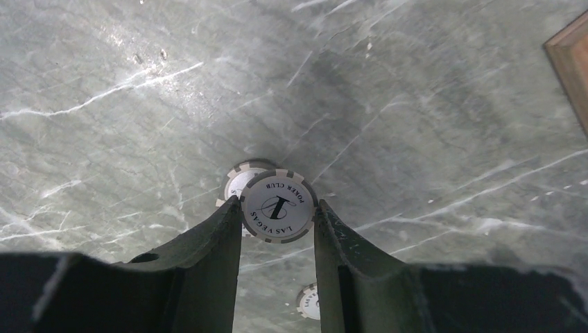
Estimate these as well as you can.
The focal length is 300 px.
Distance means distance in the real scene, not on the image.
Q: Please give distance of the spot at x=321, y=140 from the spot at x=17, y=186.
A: 17.3 cm
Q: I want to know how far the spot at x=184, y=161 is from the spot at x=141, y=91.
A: 4.2 cm
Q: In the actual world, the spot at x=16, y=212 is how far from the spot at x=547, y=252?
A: 34.7 cm
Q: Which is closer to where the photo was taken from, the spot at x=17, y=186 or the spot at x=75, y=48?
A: the spot at x=75, y=48
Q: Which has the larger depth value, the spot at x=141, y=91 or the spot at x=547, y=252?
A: the spot at x=547, y=252
